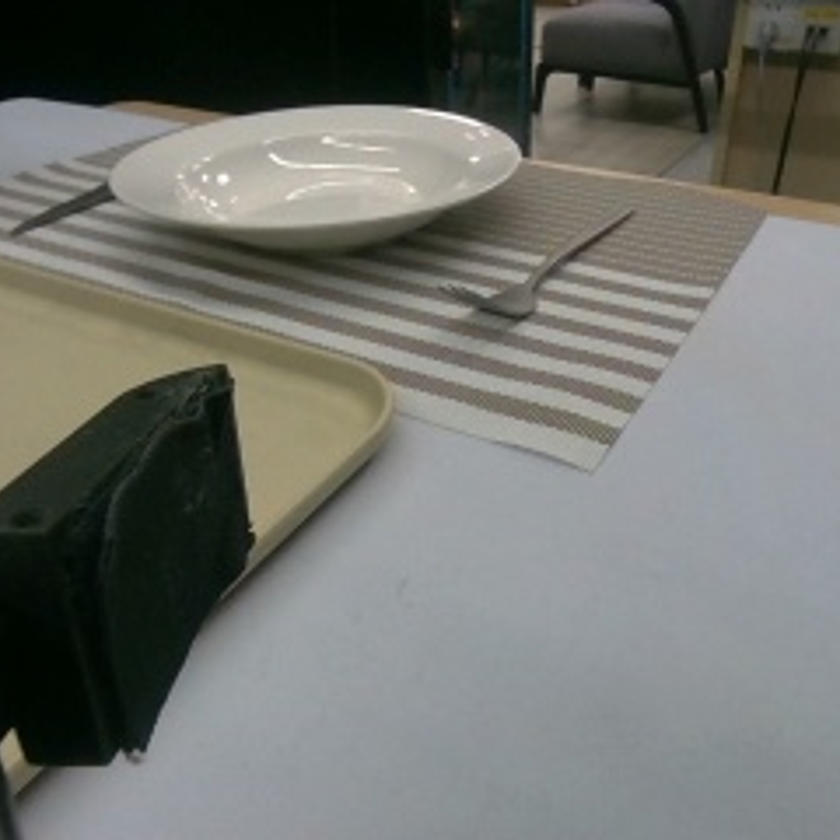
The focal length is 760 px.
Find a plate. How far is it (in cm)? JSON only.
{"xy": [299, 180], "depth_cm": 45.9}
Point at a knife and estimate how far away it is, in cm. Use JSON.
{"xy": [54, 215], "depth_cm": 43.3}
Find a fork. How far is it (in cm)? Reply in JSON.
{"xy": [512, 302], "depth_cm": 34.1}
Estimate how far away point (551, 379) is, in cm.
29.1
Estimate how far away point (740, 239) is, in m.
0.41
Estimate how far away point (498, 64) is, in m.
2.12
